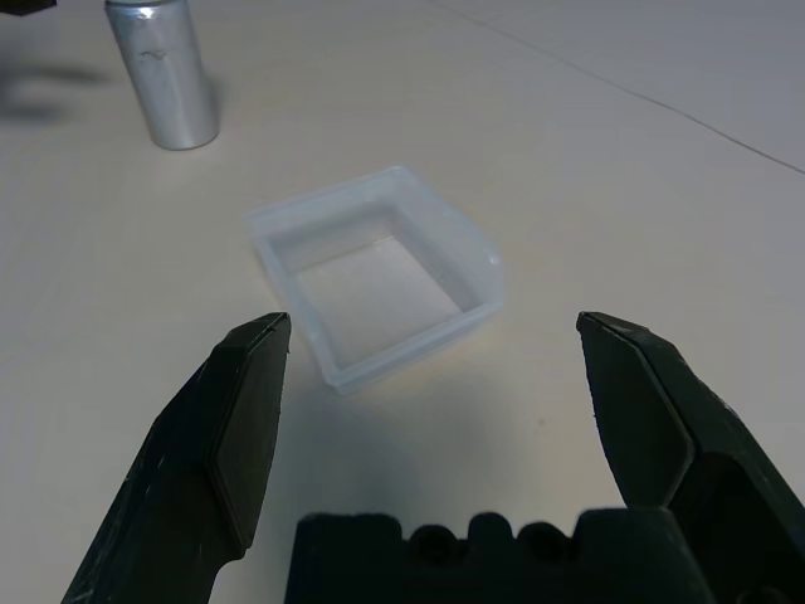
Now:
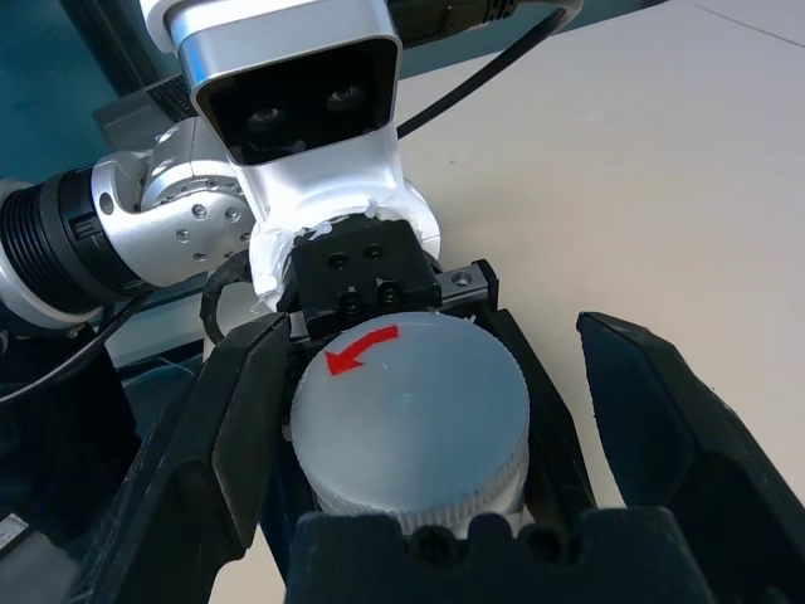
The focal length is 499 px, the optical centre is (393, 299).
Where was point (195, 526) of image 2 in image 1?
on the gripper
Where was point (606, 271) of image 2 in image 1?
[248, 100]
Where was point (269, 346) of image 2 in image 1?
on the gripper
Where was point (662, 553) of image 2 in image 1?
on the gripper
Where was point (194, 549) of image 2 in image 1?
on the gripper
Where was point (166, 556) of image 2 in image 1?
on the gripper
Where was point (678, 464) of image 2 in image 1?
on the gripper
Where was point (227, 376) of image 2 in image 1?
on the gripper
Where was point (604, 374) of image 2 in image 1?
on the gripper
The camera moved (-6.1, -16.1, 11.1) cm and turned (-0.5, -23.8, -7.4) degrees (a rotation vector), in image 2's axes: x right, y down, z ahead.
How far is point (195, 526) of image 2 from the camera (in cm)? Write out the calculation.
Match in image 1: it moves with the camera, so can't triangulate
Estimated depth: about 7.7 cm
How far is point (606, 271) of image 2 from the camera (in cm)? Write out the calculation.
Match in image 1: (248, 100)
Lens distortion: small
With the camera's turn undone = (248, 100) rotated by (0.5, 23.8, 7.4) degrees = (485, 96)
Shift in y = 96 - 271 = -175 px
Pixels from centre = 96 - 299 = -203 px
Depth = (focal length * move down - pixels from centre * move ahead) / shift = (499 * (-16.1) - (-203) * 11.1) / (-175) = (-8033.9 - (-2253.3)) / (-175) = -5780.6 / (-175) = 33.0 cm
